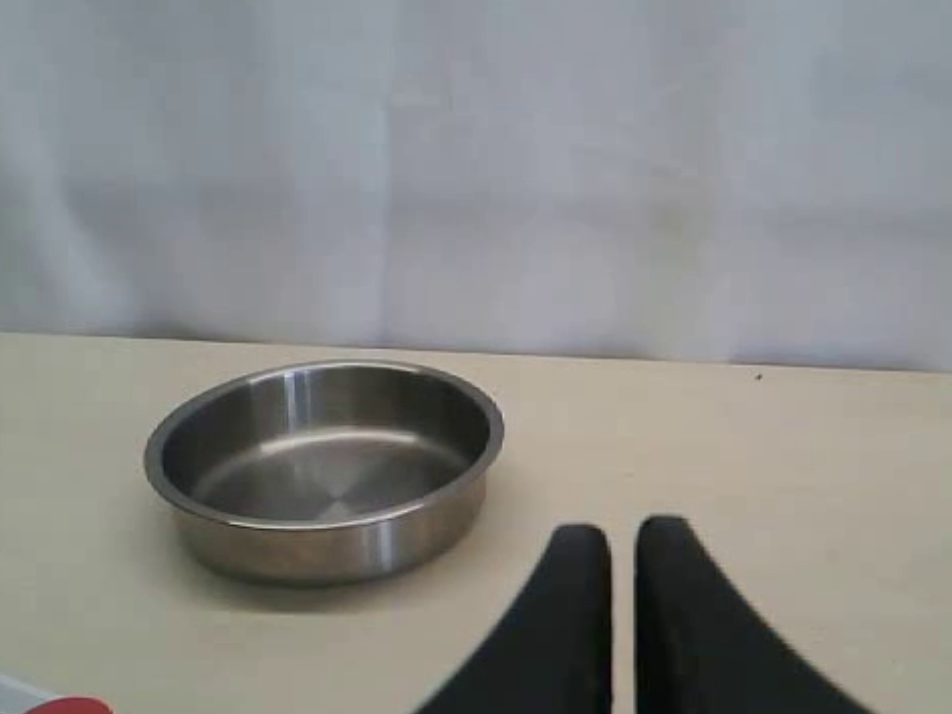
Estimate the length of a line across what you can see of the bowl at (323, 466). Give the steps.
Actual size ≈ 16.0 cm
Edges: (151, 483), (491, 465)
Size in pixels = √((491 - 151)² + (483 - 465)²) = 340 px
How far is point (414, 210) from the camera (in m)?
0.693
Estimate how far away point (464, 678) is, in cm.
8.1
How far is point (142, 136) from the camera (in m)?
0.679
